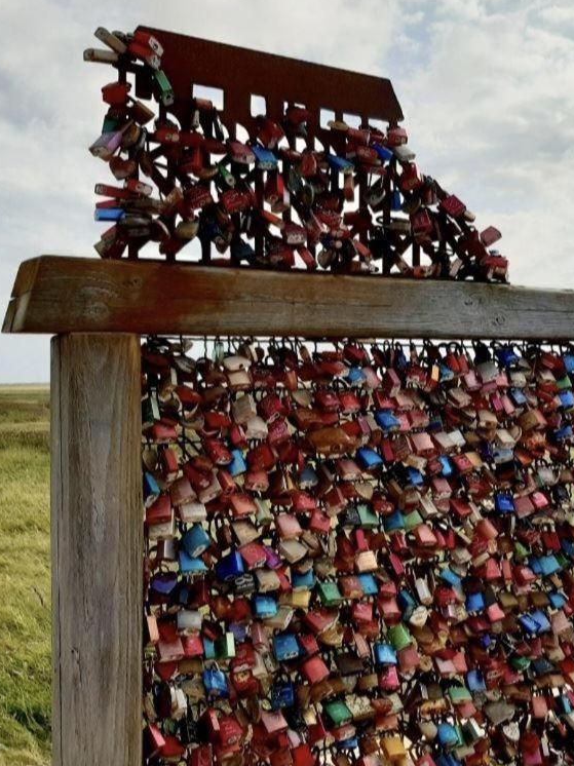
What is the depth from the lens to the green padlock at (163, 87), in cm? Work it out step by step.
Edges: (158, 69), (169, 105)
Physical size across the line of sight ≈ 7.0 cm
Size in pixels = √((169 − 158)² + (105 − 69)²) = 38 px
Focal length ≈ 870 px
Depth = focal length × physical size ÷ size in pixels = 870 × 7.0 ÷ 38 = 160.3 cm
